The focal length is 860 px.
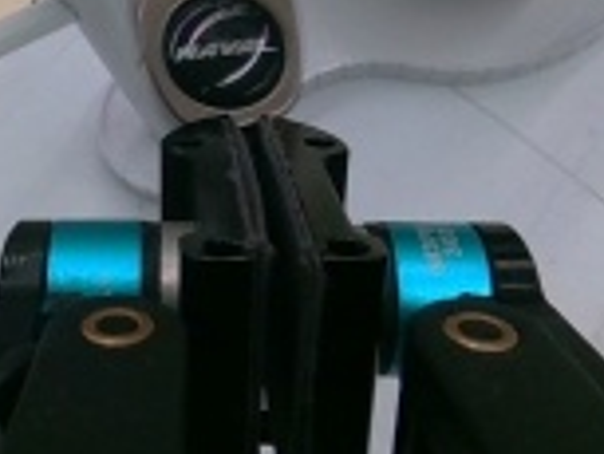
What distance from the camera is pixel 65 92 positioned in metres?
0.326

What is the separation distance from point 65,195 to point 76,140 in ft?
0.073

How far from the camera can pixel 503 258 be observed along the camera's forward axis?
3.52 inches

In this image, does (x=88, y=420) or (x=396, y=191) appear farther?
(x=396, y=191)

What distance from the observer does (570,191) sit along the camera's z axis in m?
0.322

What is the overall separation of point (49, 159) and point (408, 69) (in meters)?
0.139

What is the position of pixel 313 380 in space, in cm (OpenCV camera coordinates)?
(0.1, 1.4, 8.3)

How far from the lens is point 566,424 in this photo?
0.218ft

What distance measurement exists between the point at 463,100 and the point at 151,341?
273mm

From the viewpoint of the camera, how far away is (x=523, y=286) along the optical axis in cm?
8.8

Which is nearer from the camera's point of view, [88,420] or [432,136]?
[88,420]

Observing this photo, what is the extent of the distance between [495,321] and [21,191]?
273mm

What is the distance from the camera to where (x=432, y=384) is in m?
0.072

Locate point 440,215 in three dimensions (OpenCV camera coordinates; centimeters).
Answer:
(4.8, -0.5, 32.0)

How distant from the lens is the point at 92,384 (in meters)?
0.064

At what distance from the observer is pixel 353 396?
84 mm

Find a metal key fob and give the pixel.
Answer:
[219,41]
